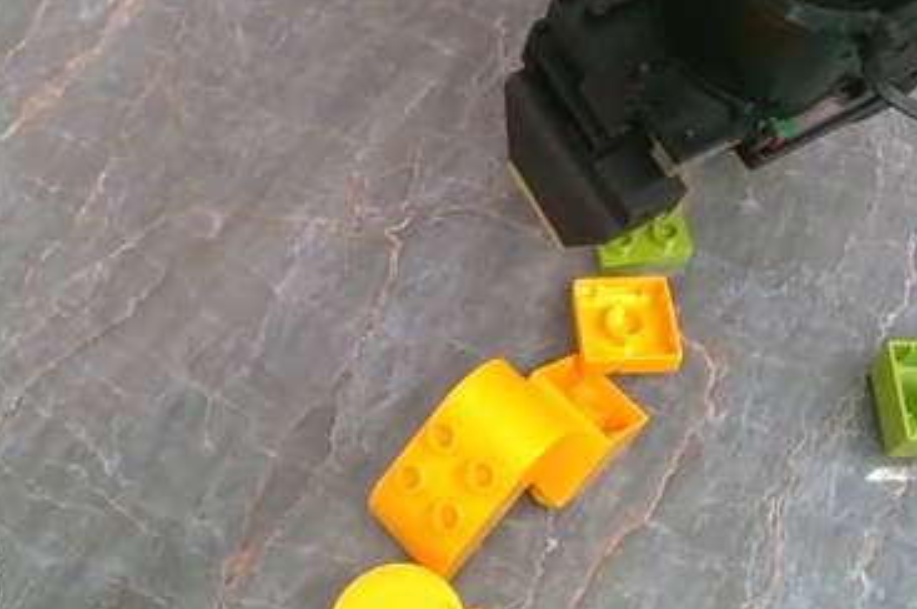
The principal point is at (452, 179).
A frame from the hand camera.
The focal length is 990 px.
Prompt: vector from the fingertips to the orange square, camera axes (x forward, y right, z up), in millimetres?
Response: [236, 58, -13]

